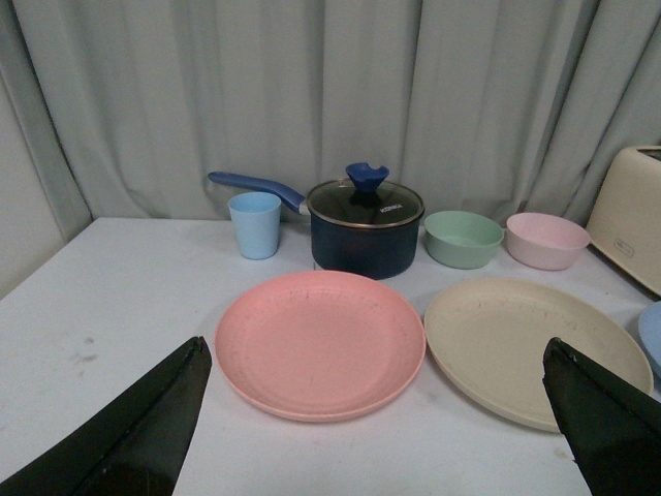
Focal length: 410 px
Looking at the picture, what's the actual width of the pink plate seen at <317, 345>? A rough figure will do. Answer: 9in.
